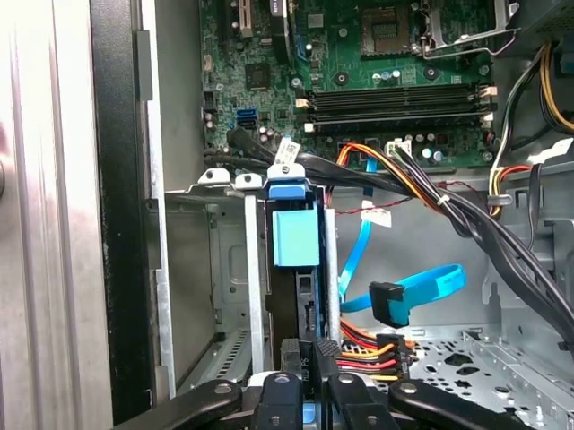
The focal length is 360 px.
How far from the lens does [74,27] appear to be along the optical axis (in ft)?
1.103

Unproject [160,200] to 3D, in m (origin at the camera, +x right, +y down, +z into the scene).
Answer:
(-0.056, -0.009, 0.160)

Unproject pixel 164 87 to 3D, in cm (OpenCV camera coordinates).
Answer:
(-7.6, -8.4, 22.5)

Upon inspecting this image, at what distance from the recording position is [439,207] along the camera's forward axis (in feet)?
0.803

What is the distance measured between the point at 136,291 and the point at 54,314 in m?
0.252

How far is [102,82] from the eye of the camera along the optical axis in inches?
6.04

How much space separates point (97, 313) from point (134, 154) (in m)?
0.248

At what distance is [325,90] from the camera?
0.303 meters

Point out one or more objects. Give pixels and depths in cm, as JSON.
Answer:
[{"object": "cage", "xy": [229, 270], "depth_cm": 32.5}, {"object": "disk", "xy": [296, 236], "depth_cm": 16.6}]

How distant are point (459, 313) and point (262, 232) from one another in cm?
23.4

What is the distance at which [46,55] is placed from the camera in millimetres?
338

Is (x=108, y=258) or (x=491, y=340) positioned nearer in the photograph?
(x=108, y=258)

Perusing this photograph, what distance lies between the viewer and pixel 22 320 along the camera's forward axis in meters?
0.343

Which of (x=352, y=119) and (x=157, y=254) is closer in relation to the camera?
(x=157, y=254)

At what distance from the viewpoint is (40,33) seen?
1.111ft

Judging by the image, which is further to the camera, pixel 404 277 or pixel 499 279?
pixel 404 277

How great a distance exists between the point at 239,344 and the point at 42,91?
304mm

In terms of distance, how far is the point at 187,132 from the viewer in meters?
0.266
